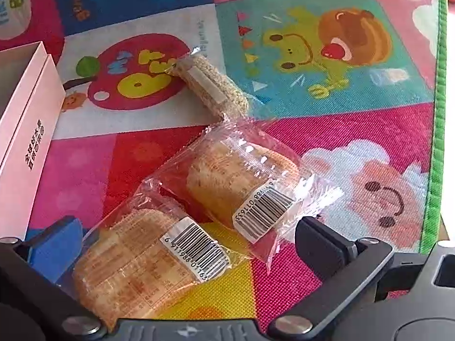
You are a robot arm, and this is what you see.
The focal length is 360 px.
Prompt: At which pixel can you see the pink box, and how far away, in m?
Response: column 9, row 155, 0.23 metres

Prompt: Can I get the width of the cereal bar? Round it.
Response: Roughly 0.03 metres.

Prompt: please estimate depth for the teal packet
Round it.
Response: I'd need a view that shows the teal packet, and this one doesn't.

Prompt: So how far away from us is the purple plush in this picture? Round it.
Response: I can't find the purple plush in this picture.

